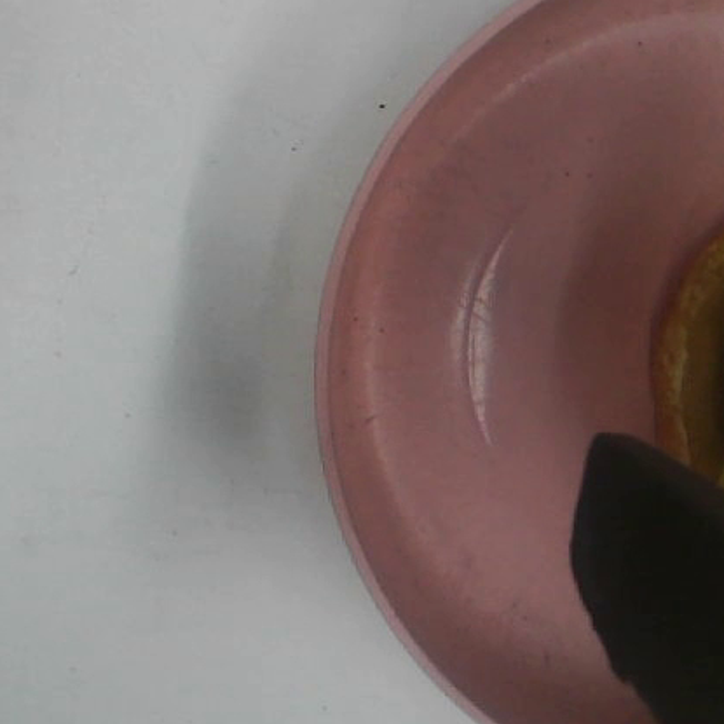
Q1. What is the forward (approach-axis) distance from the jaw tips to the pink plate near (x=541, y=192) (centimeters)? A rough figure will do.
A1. about 12 centimeters

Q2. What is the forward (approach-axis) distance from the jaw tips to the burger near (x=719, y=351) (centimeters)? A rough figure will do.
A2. about 8 centimeters

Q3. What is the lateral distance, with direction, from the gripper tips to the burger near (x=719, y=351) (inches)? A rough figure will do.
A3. right by 4 inches

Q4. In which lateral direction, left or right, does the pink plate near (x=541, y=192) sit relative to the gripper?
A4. right

